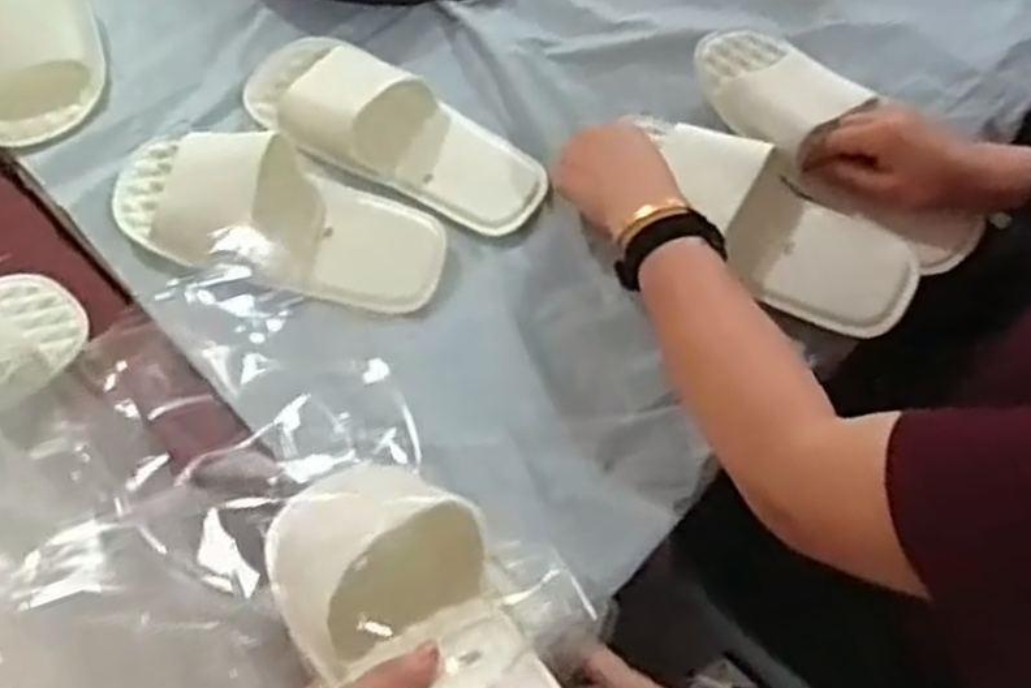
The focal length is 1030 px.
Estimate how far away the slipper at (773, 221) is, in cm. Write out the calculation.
Opposite edges: (634, 124), (902, 318)
True size across the view ~ 25.9 cm
Apparent size = sqrt((902 - 634)**2 + (318 - 124)**2) = 331 px
Distance from the camera = focal length * true size / apparent size = 1030 * 25.9 / 331 = 80.6 cm
